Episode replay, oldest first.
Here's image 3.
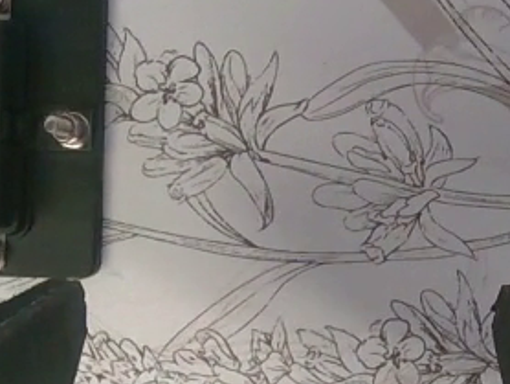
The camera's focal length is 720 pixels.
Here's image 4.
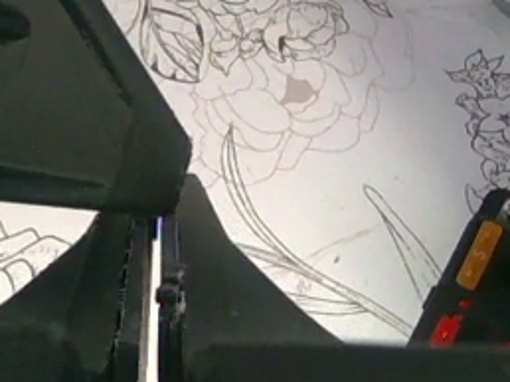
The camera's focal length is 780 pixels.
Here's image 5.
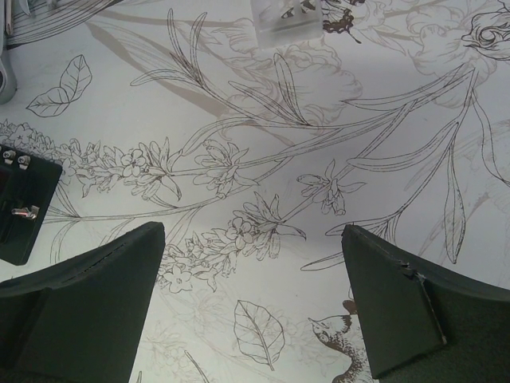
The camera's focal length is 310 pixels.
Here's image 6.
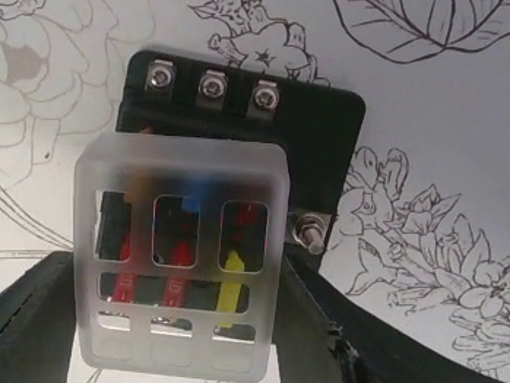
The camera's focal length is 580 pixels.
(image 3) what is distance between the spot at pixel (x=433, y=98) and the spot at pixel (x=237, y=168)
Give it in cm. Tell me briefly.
Around 6.0 centimetres.
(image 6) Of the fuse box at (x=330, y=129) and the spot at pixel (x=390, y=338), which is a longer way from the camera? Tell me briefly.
The fuse box at (x=330, y=129) is deeper.
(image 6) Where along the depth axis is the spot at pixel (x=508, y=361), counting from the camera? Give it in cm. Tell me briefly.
Roughly 21.0 centimetres.
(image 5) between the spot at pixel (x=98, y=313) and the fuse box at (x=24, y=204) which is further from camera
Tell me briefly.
the fuse box at (x=24, y=204)
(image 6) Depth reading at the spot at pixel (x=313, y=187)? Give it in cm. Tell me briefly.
Roughly 17.8 centimetres.
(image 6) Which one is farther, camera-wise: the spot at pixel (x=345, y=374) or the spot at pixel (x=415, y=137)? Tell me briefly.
The spot at pixel (x=415, y=137) is the more distant one.
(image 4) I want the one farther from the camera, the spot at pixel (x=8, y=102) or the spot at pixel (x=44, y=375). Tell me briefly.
The spot at pixel (x=8, y=102) is more distant.
